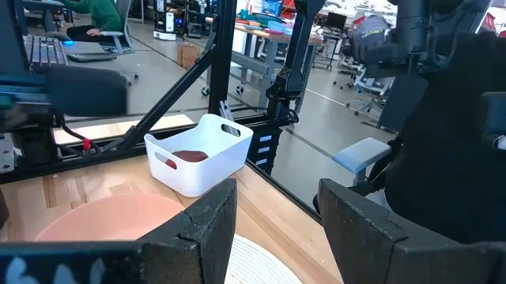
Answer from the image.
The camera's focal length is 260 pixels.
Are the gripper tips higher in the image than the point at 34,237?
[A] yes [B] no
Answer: A
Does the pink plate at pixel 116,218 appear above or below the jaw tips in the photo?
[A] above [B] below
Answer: B
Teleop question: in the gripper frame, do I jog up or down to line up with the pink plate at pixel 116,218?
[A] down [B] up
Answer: A
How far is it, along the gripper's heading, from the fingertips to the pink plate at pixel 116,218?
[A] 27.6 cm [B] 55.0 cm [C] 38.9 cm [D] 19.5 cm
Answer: D
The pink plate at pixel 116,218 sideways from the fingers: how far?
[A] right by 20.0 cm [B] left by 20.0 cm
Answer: B
